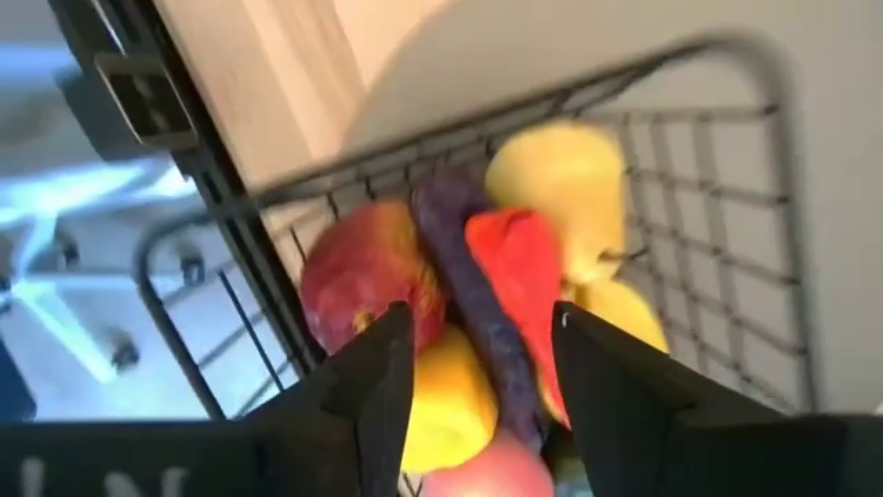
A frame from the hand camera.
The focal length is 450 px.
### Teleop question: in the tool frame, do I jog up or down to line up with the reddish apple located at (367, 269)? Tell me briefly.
The gripper should go down.

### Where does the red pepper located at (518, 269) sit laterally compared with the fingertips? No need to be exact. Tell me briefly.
My estimate is 2cm right.

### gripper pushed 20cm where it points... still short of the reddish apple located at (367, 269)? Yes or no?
no

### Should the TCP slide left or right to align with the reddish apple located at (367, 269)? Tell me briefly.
From what I can see, left.

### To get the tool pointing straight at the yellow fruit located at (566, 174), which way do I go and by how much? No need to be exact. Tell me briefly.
5cm right and 2cm up, roughly.

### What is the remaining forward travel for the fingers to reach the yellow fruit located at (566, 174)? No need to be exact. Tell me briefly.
Approximately 10cm.

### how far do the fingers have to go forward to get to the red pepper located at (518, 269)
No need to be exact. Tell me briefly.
Around 7cm forward.

